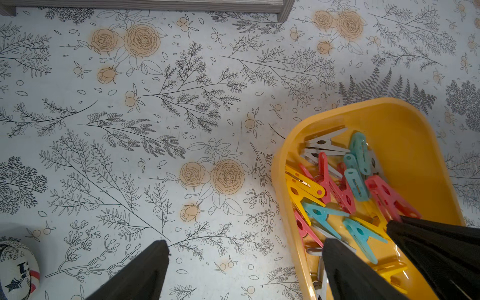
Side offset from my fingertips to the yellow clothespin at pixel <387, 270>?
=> Should be 17.3 cm right.
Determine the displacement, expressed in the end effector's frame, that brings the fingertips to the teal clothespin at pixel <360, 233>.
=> Go 13.6 cm right, 8.1 cm down and 7.2 cm forward.
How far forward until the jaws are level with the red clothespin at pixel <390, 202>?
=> 7.4 cm along the approach axis.
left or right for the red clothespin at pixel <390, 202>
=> For the red clothespin at pixel <390, 202>, it's right.
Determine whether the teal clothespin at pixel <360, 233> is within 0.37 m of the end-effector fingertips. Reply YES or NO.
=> YES
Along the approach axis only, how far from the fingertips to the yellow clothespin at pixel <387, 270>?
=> Around 5.7 cm to go.
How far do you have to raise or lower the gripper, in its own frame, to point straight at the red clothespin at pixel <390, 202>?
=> The up/down offset of the red clothespin at pixel <390, 202> from the tool axis, in the gripper's own frame, is 3.8 cm down.
